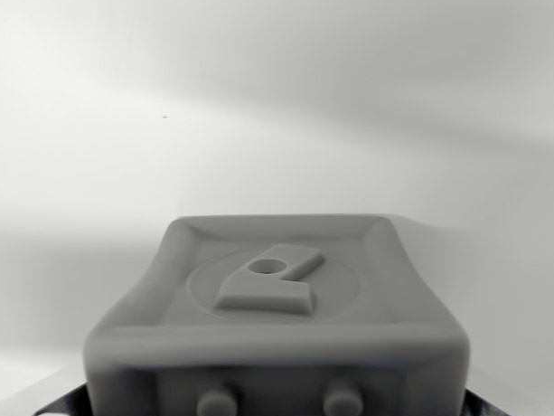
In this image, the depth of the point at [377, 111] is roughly 107 millimetres.
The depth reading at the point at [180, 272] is 91 millimetres.
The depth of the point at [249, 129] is 109 millimetres.
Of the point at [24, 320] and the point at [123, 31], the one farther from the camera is the point at [24, 320].
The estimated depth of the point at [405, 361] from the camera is 69 millimetres.
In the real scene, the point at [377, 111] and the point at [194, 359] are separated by 69 millimetres, point to point.
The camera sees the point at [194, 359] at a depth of 69 millimetres.
